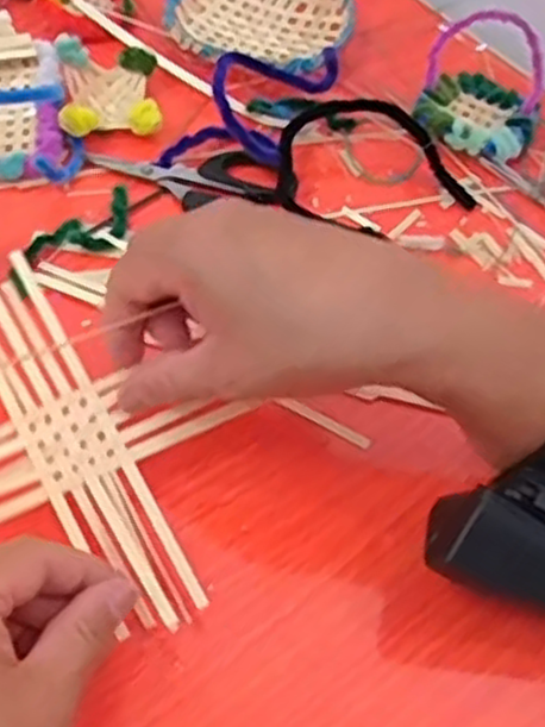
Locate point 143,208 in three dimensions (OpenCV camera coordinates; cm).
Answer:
(-6.8, -8.1, 47.0)

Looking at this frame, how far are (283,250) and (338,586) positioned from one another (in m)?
0.14

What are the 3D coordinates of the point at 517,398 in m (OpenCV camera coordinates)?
(0.082, 0.012, 0.310)

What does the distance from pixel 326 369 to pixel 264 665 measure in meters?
0.12

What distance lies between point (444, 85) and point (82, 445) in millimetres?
305

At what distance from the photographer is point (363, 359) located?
31.2cm

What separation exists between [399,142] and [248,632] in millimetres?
290

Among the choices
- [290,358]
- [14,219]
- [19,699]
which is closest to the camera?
[19,699]

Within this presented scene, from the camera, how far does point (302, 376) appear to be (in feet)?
1.05

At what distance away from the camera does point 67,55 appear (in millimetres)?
490

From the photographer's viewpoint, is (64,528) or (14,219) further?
(14,219)

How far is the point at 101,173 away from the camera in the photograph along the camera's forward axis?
1.562ft

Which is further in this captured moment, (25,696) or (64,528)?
(64,528)

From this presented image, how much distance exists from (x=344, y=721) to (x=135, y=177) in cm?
28.8

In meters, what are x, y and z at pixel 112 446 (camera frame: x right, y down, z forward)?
(-0.065, 0.033, 0.357)

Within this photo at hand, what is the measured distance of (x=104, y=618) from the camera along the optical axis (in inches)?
11.73

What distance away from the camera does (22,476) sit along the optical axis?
346 mm

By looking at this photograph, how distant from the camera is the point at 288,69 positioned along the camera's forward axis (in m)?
0.51

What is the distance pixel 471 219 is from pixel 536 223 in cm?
3.4

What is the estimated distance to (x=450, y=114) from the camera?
1.670 feet

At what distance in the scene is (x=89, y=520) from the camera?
34.4cm

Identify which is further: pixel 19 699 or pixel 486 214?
pixel 486 214

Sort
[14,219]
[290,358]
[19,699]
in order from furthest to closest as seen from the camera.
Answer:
[14,219] > [290,358] > [19,699]
